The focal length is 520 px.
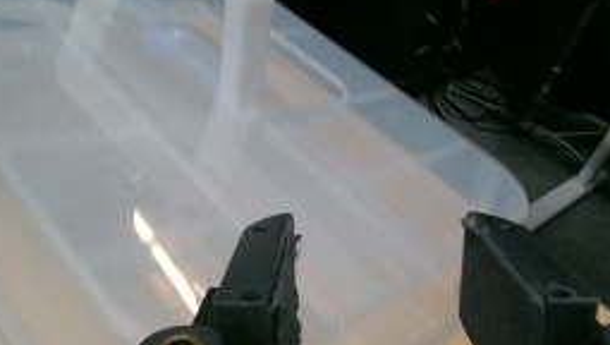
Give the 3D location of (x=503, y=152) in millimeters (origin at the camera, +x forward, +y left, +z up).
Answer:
(1718, -667, 68)

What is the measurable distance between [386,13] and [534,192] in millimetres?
726

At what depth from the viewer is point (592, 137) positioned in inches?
73.01

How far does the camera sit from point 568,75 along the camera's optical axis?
6.201 ft

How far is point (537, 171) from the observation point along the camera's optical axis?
5.480 feet

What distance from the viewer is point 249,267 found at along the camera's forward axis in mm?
82

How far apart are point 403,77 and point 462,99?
0.302m

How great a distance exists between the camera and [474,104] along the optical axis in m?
1.918

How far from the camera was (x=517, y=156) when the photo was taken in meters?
1.715

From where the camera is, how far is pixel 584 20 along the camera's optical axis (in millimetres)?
1660

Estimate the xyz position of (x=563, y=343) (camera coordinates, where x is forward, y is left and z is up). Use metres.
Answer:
(0.069, -0.036, -0.024)

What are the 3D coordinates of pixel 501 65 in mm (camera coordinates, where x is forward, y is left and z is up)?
(1883, -714, 385)

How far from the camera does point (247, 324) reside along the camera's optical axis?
2.83 inches

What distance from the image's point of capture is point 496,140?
1768 millimetres
